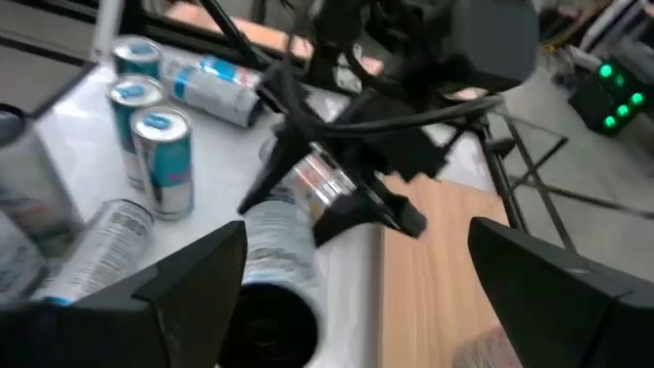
Relative to the jaws and in their own frame, the held can at (278, 240) is 38 millimetres to the left, 41 millimetres down and 70 millimetres forward.
